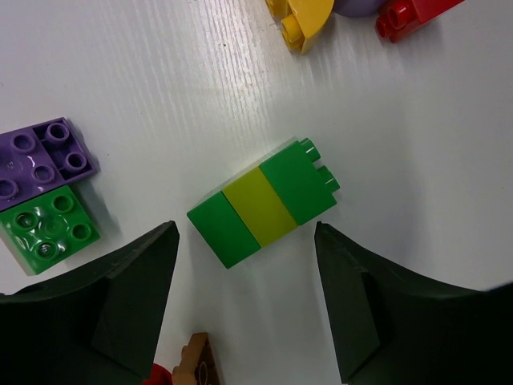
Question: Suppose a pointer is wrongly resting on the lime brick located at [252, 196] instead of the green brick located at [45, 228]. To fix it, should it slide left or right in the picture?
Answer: Left

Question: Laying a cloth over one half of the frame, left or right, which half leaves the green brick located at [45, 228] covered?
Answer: Left

